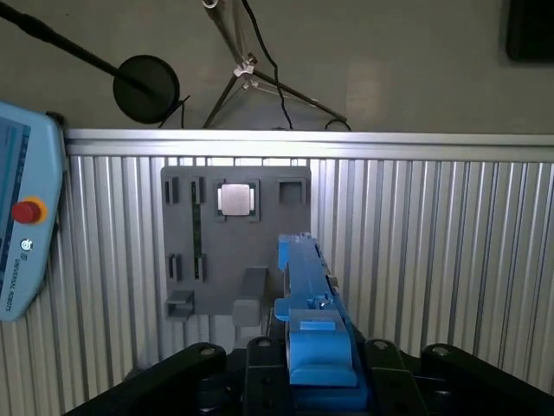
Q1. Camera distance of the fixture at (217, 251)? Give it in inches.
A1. 19.0 in

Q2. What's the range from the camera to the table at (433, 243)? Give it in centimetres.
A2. 48.6 cm

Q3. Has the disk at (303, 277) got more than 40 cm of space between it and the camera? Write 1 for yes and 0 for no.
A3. 0

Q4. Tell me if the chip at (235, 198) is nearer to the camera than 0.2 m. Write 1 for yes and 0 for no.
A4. 0

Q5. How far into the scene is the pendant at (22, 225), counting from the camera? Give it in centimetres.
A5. 45.6 cm

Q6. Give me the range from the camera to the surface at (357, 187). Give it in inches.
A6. 18.8 in

